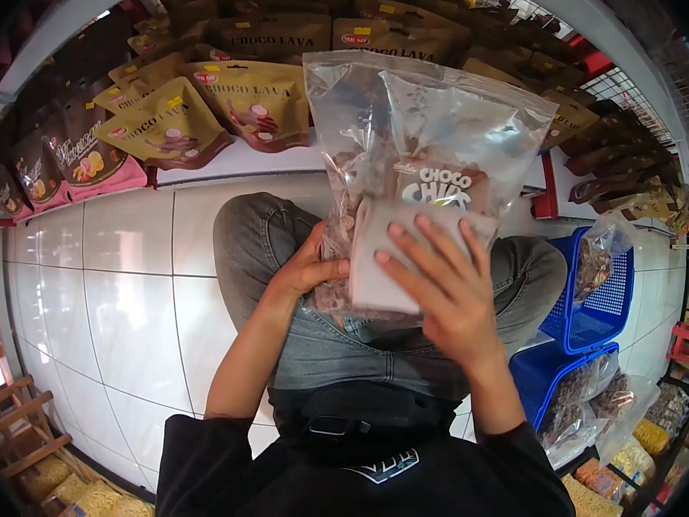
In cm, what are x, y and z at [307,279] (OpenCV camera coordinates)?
(-4.5, 2.5, 32.1)

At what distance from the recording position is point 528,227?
598 millimetres

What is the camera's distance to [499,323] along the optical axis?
390 millimetres

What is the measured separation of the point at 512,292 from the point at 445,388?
21.1cm

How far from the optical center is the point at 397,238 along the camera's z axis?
0.24 metres

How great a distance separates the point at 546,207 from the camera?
0.54m

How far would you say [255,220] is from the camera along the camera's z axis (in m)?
0.39

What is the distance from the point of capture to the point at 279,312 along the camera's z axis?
36.1cm

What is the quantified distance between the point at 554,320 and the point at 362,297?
547 millimetres

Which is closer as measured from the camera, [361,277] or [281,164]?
[361,277]

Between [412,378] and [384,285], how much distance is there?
0.27 m

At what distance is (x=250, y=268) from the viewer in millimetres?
387

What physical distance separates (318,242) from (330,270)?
0.07 metres

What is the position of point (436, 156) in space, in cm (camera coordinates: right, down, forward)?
(9.2, -10.1, 23.9)

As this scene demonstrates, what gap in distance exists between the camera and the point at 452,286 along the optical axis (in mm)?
227

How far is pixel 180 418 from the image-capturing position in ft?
0.92

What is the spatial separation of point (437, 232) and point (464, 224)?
1.55 inches

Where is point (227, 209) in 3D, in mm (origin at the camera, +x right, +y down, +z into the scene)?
(-189, -80, 395)

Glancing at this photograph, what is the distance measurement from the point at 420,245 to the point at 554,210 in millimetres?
582
